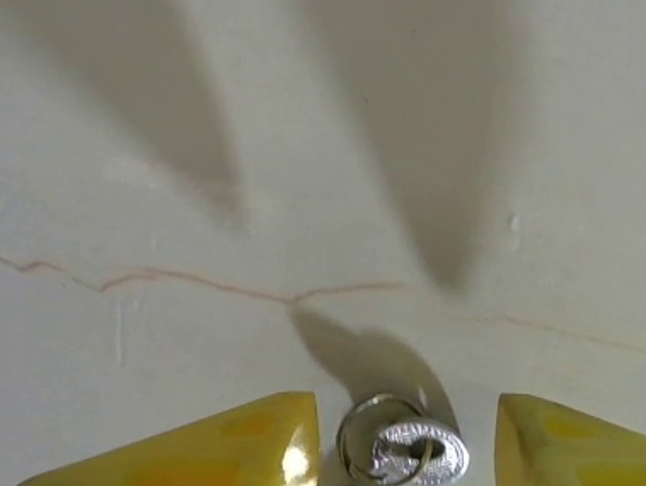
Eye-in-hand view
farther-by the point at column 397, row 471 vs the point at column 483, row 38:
23 mm
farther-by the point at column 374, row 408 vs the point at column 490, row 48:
21 mm
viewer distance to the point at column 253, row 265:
104 mm
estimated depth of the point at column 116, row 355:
115 mm
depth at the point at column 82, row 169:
106 mm
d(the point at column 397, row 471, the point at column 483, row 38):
68 mm
